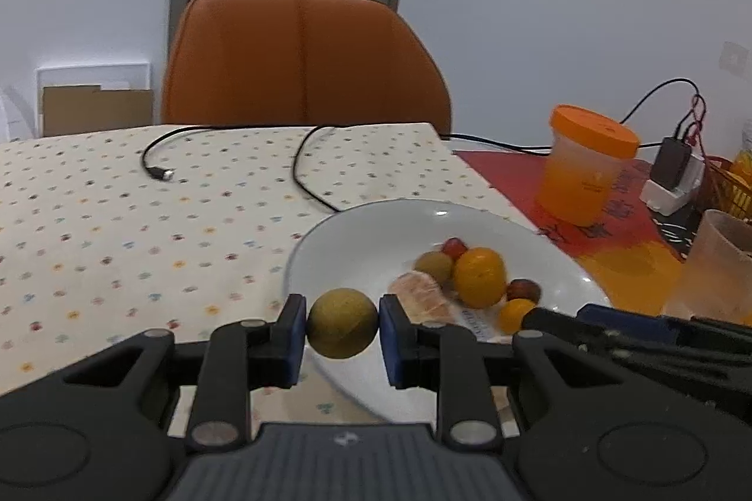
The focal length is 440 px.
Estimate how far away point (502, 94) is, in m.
1.172
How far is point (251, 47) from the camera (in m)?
0.578
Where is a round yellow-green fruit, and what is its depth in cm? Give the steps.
Location: (344, 319)
Edges: (342, 288), (342, 358)
Span in the image = 358 − 288 = 70 px
True span ≈ 2.3 cm
Distance from the camera = focal length × true span / span in the image = 440 × 2.3 / 70 = 14.5 cm
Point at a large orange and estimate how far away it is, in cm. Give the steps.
Location: (479, 276)
Edges: (479, 247), (479, 308)
Span in the image = 308 − 247 = 61 px
True span ≈ 3.9 cm
Distance from the camera = focal length × true span / span in the image = 440 × 3.9 / 61 = 28.1 cm
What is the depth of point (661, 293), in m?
0.330
